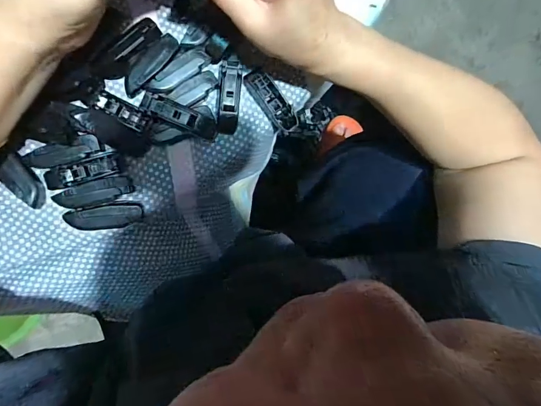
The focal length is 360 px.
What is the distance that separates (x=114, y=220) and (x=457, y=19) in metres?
1.31

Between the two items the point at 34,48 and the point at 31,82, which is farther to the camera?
the point at 31,82

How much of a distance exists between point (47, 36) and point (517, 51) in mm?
1484

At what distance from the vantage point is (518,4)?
1.22 metres

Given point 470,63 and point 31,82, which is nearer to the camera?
point 31,82

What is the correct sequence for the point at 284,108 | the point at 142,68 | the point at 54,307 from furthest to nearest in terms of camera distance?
the point at 54,307
the point at 284,108
the point at 142,68

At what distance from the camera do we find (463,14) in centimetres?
116.7

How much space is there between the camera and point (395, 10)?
3.927 ft

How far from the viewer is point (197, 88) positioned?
0.883 feet

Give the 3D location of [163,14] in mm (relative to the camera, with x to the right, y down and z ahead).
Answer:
(-86, -152, 274)

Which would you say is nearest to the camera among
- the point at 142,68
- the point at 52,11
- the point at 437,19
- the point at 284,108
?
the point at 52,11

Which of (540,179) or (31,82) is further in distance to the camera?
(540,179)

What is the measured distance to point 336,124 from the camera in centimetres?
74.4

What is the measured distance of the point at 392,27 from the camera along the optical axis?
1202mm

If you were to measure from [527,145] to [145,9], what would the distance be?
0.33 meters

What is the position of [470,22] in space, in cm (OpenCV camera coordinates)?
(66.6, -60.6, 117.0)

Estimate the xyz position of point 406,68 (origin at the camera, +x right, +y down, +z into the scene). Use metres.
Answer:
(0.101, -0.101, 0.263)

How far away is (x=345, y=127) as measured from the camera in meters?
0.74

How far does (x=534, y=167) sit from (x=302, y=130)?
82.3cm

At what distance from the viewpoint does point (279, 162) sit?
3.626ft

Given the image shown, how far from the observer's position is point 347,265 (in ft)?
1.22

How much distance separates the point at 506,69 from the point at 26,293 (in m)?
1.47

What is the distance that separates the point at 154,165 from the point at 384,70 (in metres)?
0.19
